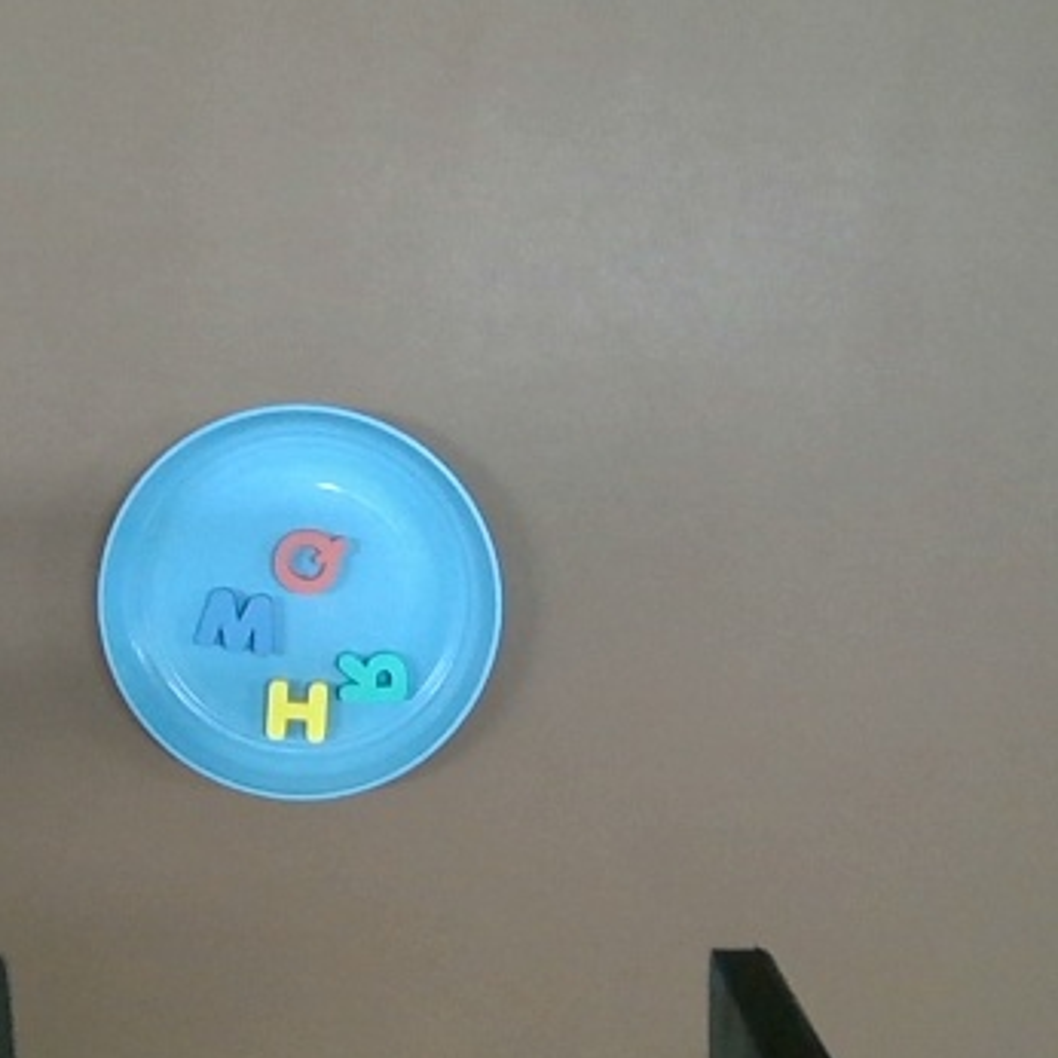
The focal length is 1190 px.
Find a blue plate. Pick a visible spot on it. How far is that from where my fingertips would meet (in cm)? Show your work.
Where the fingertips would meet: at (364, 967), depth ≈ 16.4 cm
Blue plate: at (154, 686), depth ≈ 59.1 cm
Forward = object depth - fingertip depth = 59.1 - 16.4 = 42.7 cm
Right of the fingertips ≈ -13.3 cm
Down from the fingertips ≈ 1.5 cm
Distance = sqrt(forward^2 + right^2 + down^2) = sqrt(42.7^2 + (-13.3)^2 + 1.5^2) = 44.7 cm
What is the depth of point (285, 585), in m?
0.594
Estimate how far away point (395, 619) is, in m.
0.598
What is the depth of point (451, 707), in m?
0.591
